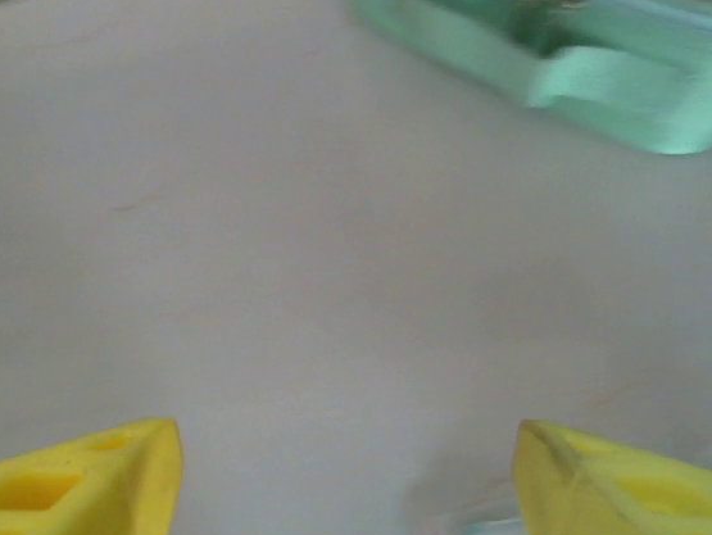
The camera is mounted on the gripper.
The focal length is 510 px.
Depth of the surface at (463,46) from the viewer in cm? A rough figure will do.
Somewhere near 29 centimeters.
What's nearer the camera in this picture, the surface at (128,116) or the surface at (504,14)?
Closer: the surface at (504,14)
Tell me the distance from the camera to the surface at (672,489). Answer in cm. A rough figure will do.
About 7 centimeters from the camera.
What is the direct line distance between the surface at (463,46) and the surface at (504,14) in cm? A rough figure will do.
4 centimeters
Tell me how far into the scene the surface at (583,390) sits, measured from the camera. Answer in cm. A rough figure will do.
I'd estimate 23 centimeters.
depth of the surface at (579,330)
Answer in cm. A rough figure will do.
I'd say 24 centimeters.
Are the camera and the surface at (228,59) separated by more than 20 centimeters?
yes
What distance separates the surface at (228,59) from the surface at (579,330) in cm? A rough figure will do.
Estimated: 28 centimeters.
